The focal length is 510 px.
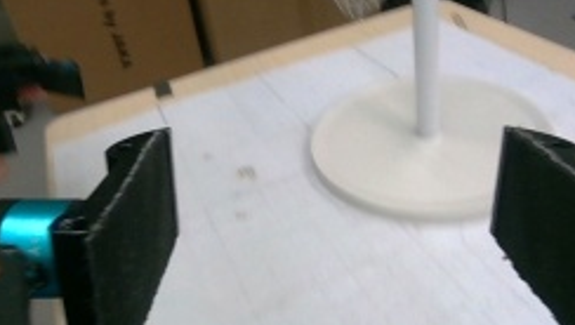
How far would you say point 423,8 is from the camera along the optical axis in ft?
1.25

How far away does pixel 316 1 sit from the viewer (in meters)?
2.12

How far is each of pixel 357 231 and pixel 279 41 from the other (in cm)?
185.7

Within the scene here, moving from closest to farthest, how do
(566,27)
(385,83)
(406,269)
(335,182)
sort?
(406,269), (335,182), (385,83), (566,27)

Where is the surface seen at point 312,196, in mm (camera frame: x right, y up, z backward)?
(20, -28, -427)

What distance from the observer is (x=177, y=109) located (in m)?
0.58

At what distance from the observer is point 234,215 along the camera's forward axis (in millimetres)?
423

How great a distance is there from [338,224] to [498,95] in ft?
0.71

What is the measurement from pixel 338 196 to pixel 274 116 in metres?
0.15

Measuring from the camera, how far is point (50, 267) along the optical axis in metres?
0.07

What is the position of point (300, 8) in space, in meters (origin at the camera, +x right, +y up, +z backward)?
(0.054, 0.644, -2.112)

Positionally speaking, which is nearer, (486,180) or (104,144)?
(486,180)

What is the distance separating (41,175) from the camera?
170.6cm

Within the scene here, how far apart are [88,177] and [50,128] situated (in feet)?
0.55

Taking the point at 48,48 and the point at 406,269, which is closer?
the point at 406,269

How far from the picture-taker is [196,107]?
57.7cm

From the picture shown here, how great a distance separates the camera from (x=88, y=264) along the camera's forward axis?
0.228ft

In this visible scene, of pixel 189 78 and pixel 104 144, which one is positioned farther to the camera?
pixel 189 78

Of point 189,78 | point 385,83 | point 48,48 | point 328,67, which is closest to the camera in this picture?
point 385,83

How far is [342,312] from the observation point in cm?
33.4

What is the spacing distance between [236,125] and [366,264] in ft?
0.76

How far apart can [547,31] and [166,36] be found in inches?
61.89

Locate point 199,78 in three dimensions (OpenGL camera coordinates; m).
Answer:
(-0.118, 0.112, -0.680)
